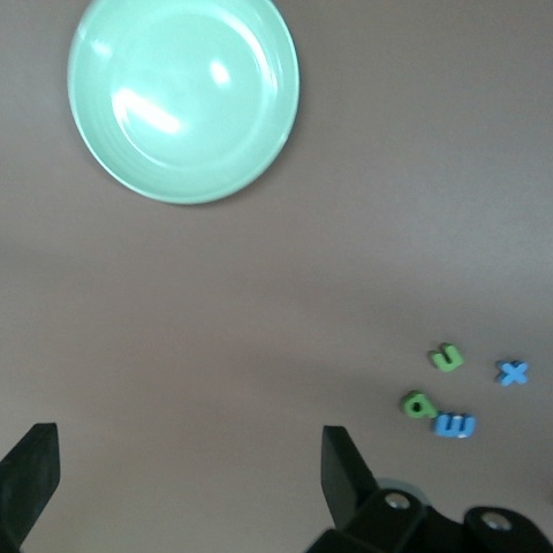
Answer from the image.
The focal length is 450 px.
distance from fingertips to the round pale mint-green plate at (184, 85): 34.0 cm
